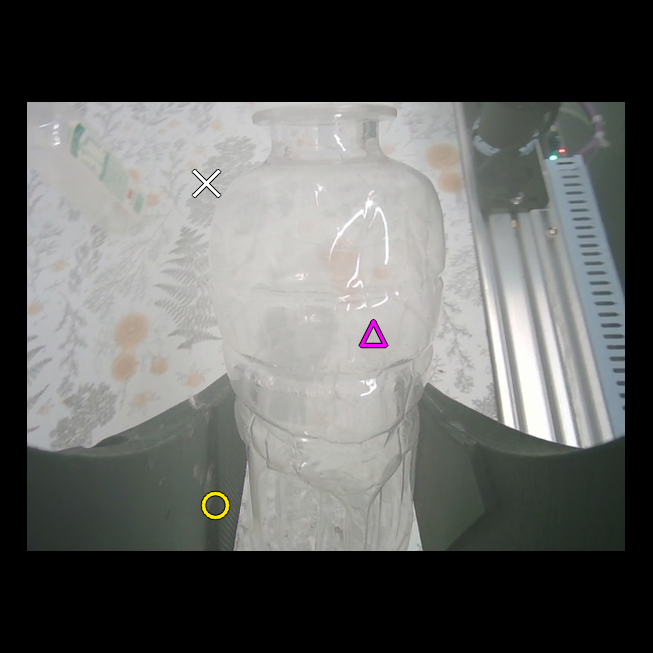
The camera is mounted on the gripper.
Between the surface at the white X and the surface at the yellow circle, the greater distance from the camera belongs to the surface at the white X.
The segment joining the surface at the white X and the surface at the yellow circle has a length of 44.7 centimetres.
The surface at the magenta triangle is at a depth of 7.7 centimetres.
